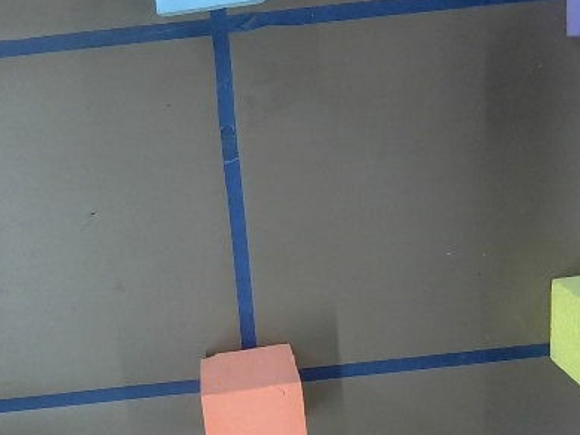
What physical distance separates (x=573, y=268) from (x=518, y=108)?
4.61 inches

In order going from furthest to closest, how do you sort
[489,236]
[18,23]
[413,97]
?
[489,236], [413,97], [18,23]

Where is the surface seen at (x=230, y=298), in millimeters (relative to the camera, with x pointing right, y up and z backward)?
(-40, -54, -461)

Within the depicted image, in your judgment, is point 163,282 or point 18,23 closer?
point 18,23

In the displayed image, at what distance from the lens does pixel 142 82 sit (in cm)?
42.0

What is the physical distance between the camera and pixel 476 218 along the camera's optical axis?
466 mm

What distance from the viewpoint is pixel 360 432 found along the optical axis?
49.6 centimetres

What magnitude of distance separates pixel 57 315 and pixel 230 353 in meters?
0.118

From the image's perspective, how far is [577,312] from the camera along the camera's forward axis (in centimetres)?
45.2

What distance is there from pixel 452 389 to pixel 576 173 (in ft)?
0.547

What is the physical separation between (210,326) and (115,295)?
0.067 metres

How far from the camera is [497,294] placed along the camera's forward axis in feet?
1.578

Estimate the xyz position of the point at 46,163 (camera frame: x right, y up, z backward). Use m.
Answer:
(-0.153, 0.034, -0.425)

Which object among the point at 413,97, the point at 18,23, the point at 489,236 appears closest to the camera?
the point at 18,23

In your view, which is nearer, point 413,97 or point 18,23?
point 18,23

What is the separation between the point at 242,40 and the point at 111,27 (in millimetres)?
80

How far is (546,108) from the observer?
1.484 ft

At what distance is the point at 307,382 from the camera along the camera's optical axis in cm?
48.2

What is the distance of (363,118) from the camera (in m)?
0.441

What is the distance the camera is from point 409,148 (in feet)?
1.473

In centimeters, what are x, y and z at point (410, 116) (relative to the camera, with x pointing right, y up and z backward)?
(7.5, 6.3, -44.4)
